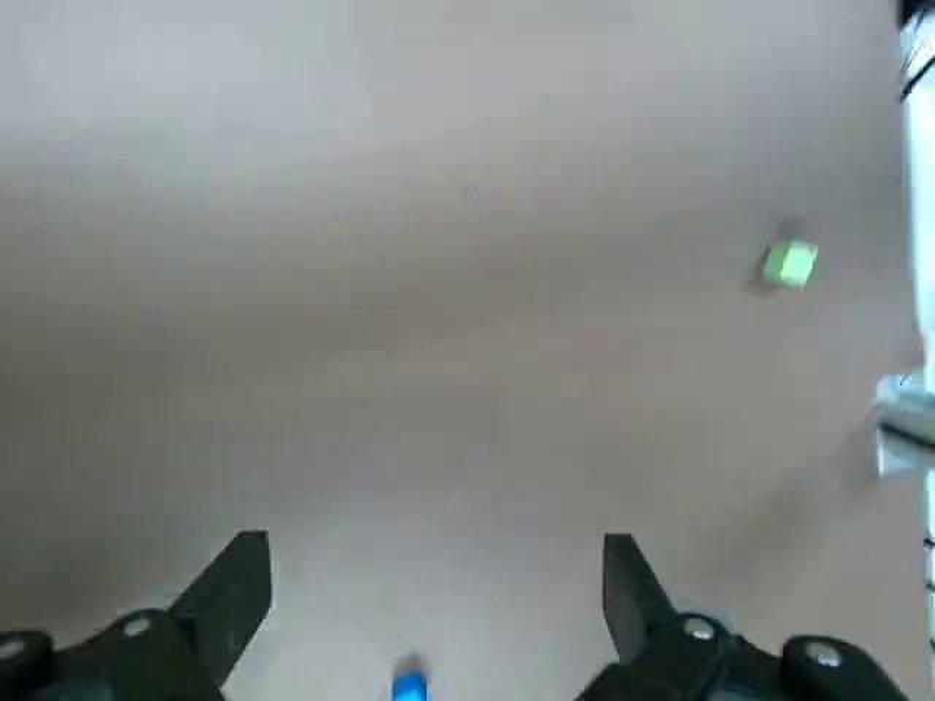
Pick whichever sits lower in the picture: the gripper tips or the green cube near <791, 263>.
The gripper tips are lower in the picture.
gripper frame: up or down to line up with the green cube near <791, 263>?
The gripper should go up.
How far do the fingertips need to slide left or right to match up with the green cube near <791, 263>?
Looks like 21.8 cm right.
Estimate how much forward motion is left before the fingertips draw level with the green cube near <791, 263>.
23.6 cm from the fingertips.
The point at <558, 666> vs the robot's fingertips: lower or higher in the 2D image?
In the 2D image, the point at <558, 666> appears lower than the robot's fingertips.
